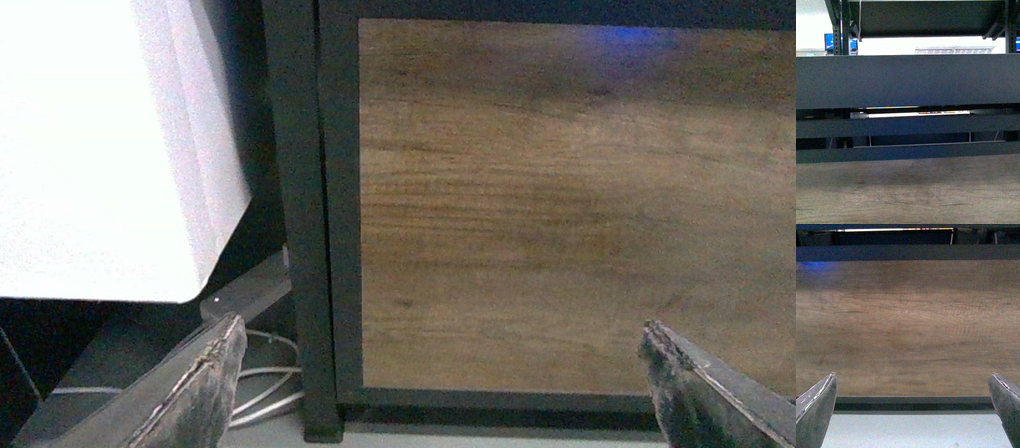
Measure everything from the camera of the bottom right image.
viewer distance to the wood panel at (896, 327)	458 mm
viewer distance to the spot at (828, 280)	396 mm
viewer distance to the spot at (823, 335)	459 mm
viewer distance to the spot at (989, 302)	438 mm
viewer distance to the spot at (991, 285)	419 mm
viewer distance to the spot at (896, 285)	408 mm
